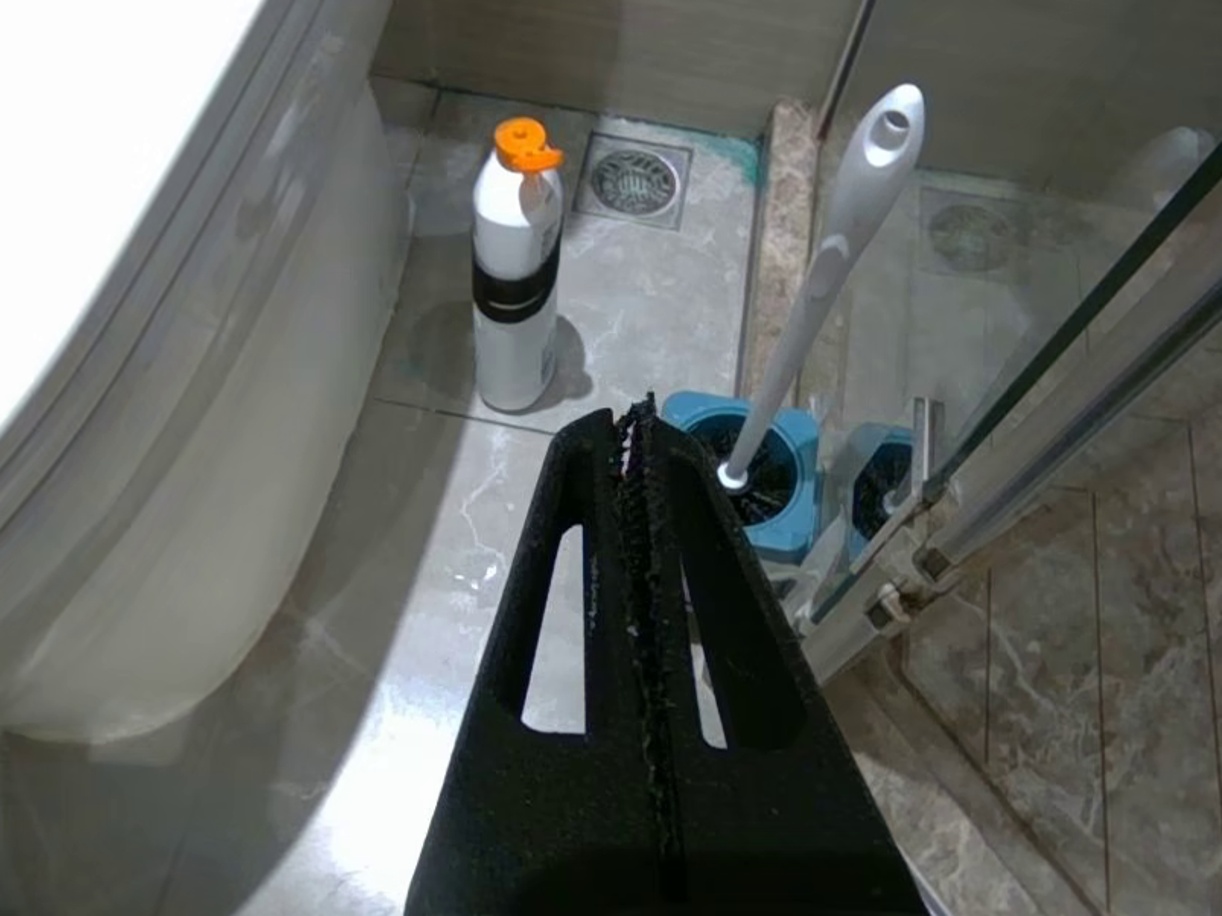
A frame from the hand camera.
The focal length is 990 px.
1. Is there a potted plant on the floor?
No, there is no potted plant on the floor.
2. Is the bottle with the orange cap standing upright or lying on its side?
The bottle is standing upright.
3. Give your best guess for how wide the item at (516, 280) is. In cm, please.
About 5.6cm.
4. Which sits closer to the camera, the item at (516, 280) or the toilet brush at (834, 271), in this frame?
The toilet brush.
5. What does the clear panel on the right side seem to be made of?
The clear panel seems to be made of glass.
